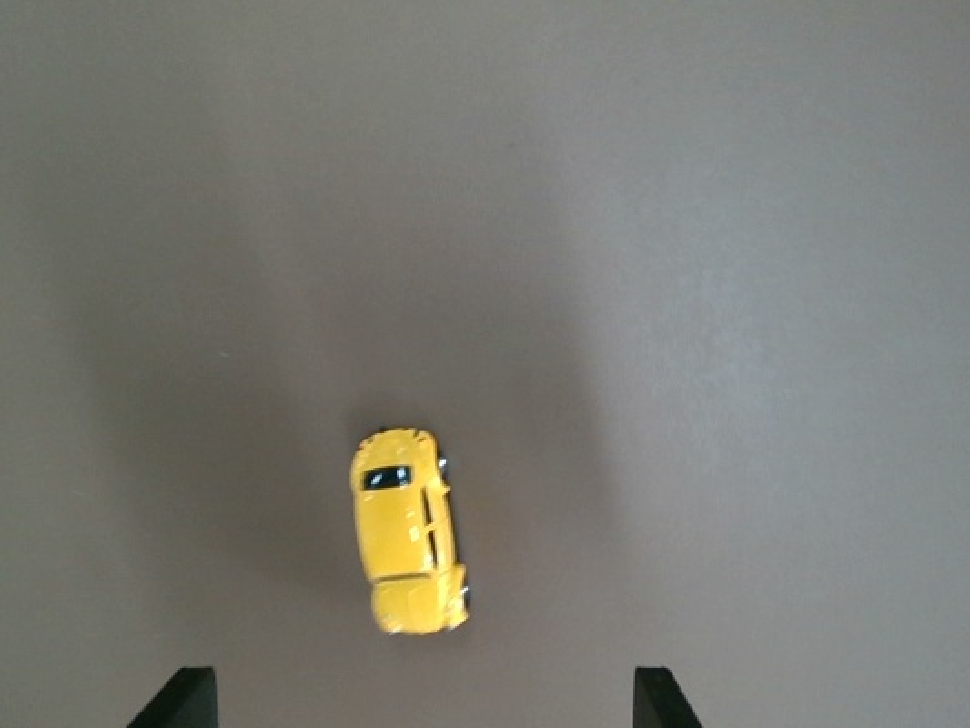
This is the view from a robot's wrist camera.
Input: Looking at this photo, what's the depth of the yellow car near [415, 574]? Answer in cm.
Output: around 33.7 centimetres
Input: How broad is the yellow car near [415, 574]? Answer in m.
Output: around 0.045 metres
